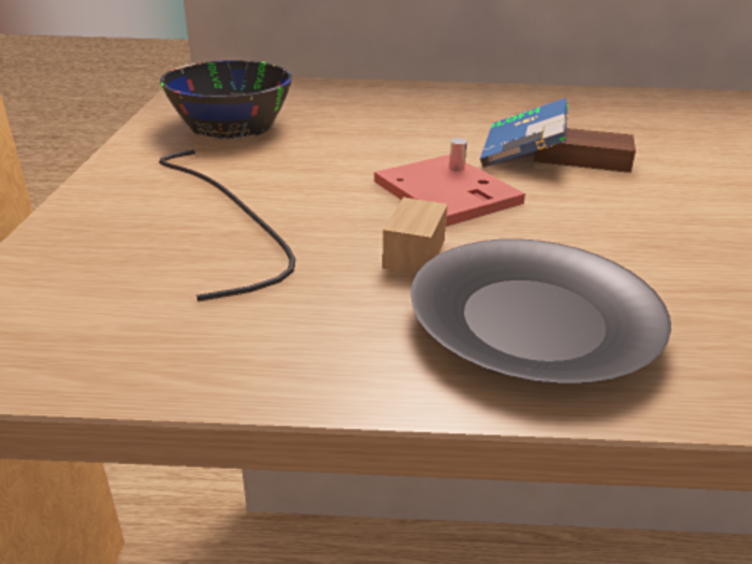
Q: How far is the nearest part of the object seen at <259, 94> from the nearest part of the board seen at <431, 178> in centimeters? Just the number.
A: 13.3
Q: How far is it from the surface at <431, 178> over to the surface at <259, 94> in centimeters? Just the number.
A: 17.7
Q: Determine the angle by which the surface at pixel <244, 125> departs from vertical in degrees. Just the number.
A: 30
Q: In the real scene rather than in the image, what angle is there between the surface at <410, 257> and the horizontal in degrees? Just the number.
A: 90
